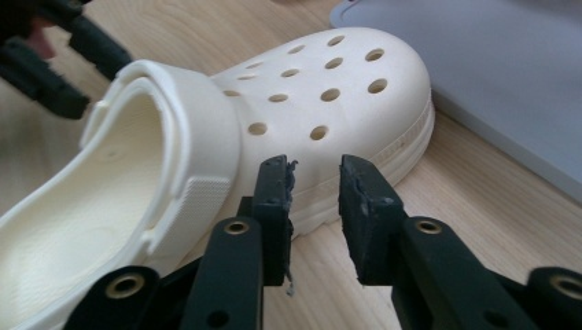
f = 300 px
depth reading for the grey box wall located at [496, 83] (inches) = 7.5
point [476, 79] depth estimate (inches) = 7.7
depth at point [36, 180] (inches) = 9.3
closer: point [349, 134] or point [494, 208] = point [349, 134]
